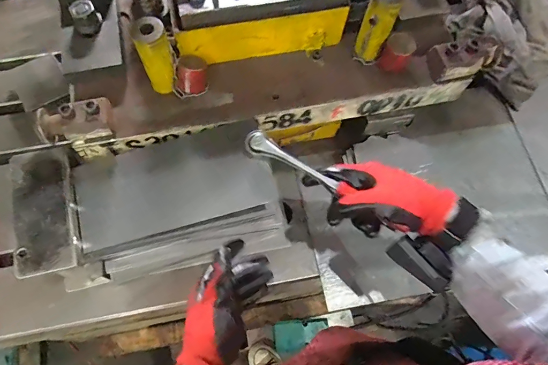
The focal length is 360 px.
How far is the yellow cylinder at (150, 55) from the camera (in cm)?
46.3
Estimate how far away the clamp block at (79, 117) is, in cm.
46.5
